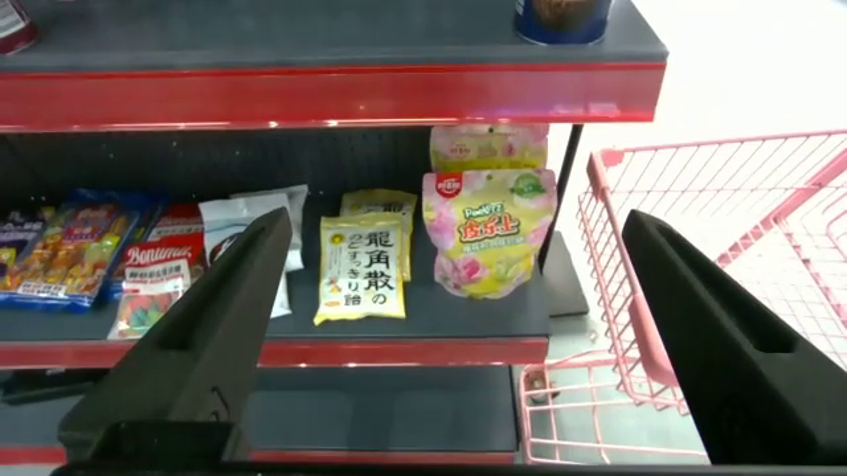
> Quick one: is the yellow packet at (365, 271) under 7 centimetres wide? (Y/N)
N
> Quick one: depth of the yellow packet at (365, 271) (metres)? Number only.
0.665
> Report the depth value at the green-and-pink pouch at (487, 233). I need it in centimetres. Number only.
58.1
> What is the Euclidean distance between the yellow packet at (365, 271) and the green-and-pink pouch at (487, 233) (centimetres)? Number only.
20.2
